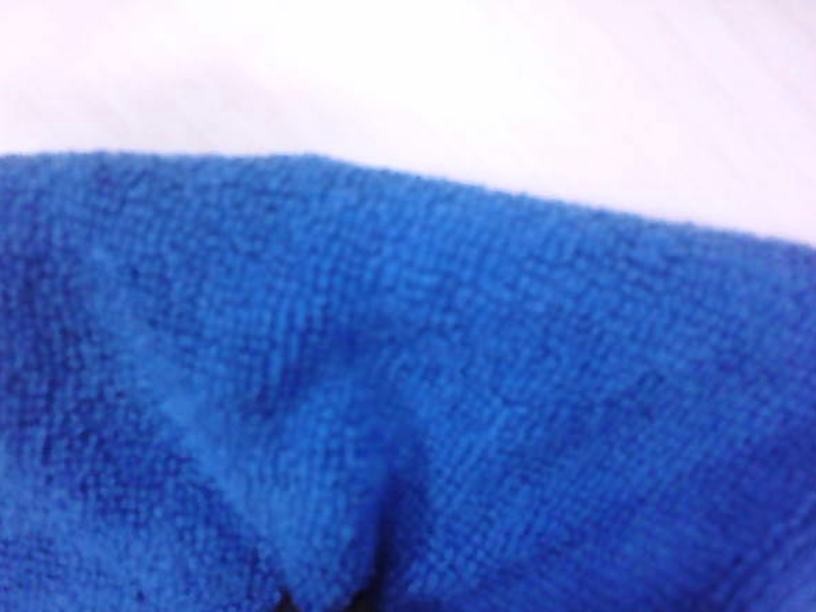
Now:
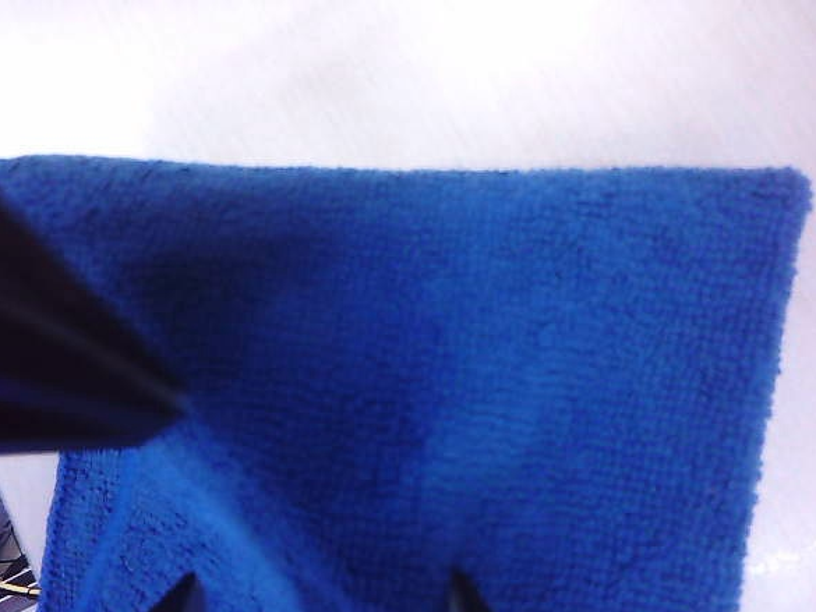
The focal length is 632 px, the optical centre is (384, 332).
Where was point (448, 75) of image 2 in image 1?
out of view
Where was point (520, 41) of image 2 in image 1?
out of view
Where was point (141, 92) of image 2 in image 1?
out of view
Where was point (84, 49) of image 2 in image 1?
out of view
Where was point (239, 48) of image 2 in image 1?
out of view
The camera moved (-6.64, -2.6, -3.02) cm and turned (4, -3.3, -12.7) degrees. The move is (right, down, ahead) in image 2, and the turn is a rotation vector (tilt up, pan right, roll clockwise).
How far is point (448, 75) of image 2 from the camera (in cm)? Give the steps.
In image 1: out of view, so can't triangulate
Depth ≈ 14.1 cm
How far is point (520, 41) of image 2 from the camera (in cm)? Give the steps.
In image 1: out of view, so can't triangulate
Depth ≈ 13.7 cm
